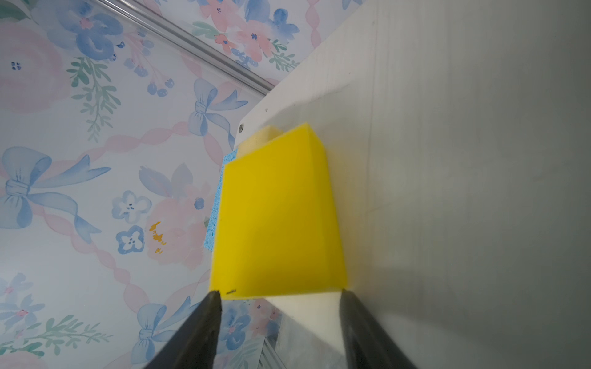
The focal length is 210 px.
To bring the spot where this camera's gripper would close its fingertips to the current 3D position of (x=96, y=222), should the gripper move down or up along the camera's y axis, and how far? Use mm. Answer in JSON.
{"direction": "down", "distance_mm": 26}

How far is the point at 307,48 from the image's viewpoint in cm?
45.8

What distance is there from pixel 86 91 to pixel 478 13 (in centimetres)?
62.0

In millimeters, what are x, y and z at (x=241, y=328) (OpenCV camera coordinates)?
(-121, 426, 651)

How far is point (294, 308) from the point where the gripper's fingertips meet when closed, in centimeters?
4.0

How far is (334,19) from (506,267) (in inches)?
17.46

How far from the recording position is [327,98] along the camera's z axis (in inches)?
5.88

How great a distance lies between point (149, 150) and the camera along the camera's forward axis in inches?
19.72

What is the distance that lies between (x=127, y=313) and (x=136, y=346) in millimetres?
87

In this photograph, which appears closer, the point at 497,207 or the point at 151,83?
the point at 497,207

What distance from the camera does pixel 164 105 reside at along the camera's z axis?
1.696 feet

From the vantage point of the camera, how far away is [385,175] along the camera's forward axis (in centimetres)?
9.7

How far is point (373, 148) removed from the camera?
0.106 metres

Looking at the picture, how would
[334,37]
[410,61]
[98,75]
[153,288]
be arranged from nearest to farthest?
[410,61], [334,37], [98,75], [153,288]

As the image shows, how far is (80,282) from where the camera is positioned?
441mm

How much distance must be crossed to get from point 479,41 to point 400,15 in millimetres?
50

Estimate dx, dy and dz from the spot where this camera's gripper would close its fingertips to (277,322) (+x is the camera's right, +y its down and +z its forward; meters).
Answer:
(-0.008, 0.387, 0.605)

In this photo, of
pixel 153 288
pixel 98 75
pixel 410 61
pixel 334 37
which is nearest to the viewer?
pixel 410 61

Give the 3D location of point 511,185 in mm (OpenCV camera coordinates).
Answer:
(70, 0, 62)

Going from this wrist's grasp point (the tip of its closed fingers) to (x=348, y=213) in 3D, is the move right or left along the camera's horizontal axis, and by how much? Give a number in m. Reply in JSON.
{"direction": "right", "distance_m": 0.037}

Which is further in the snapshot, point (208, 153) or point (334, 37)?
point (208, 153)

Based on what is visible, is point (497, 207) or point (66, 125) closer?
point (497, 207)

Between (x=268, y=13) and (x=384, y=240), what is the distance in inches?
18.30

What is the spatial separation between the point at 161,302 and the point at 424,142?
0.641 m

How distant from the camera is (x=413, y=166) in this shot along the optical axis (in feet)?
0.286

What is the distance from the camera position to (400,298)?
0.080 m

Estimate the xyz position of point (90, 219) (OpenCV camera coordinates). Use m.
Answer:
(-0.406, 0.070, 0.445)
